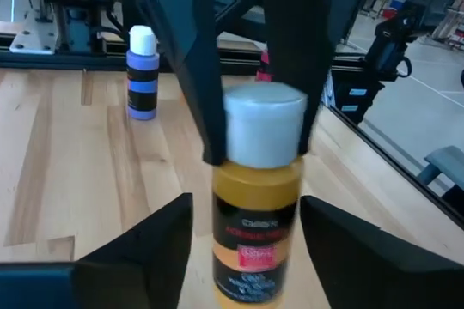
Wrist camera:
1. The purple bottle — left of the gripper or not? Write 1 for yes and 0 for no.
1
2. With 300 millimeters more along my pointing direction, would I still be short of the purple bottle? Write 1 for yes and 0 for no.
0
3. Up or down, and how much, to bring the fingers in line with the purple bottle in the wrist camera picture? Report lengths in millimetres. Use a full sentence.
Seen from the wrist camera, the purple bottle sits off the gripper axis vertically, at 38 millimeters up.
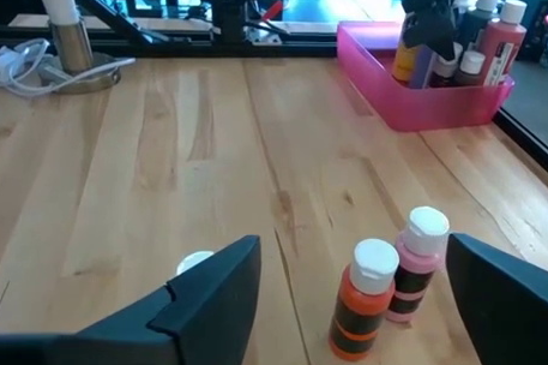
4. The orange bottle seen at (365, 299) — left of the gripper or not? Write 1 for yes and 0 for no.
0
5. With 80 millimeters more along my pointing direction, would I still be short of the orange bottle seen at (365, 299)? Write 1 for yes and 0 for no.
1
6. Up or down, and how much, to bring the fingers in line with the orange bottle seen at (365, 299) in the wrist camera picture? Report lengths in millimetres. Use a full sentence.
Seen from the wrist camera, the orange bottle seen at (365, 299) sits off the gripper axis vertically, at 89 millimeters down.
